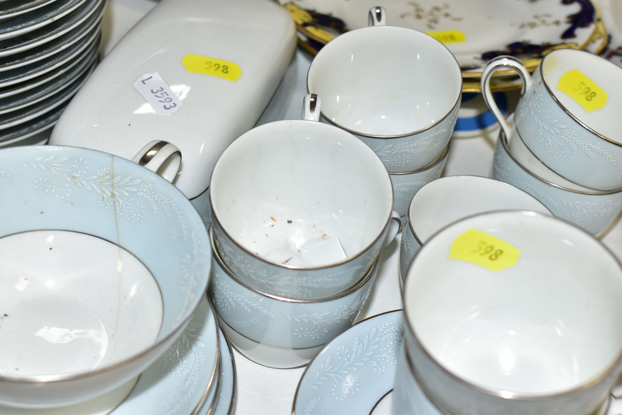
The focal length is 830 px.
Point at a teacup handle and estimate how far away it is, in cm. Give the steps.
Pixel: (486, 85)
Opposite edges: (505, 136), (507, 56)
Size in pixels = √((507 − 505)² + (136 − 56)²) = 80 px
Real size ≈ 4.6 cm
Depth = focal length × real size ÷ size in pixels = 830 × 4.6 ÷ 80 = 47.7 cm
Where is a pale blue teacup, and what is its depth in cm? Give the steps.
Pixel: (281, 316)
Opposite edges: (216, 311), (352, 322)
Size in pixels = √((352 − 216)² + (322 − 311)²) = 136 px
Real size ≈ 6.5 cm
Depth = focal length × real size ÷ size in pixels = 830 × 6.5 ÷ 136 = 39.7 cm
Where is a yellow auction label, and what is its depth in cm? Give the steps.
Pixel: (484, 250)
Opposite edges: (452, 243), (517, 258)
Size in pixels = √((517 − 452)² + (258 − 243)²) = 67 px
Real size ≈ 3.0 cm
Depth = focal length × real size ÷ size in pixels = 830 × 3.0 ÷ 67 = 37.2 cm
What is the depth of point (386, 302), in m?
0.469
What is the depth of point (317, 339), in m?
0.400
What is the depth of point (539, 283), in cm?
38.2
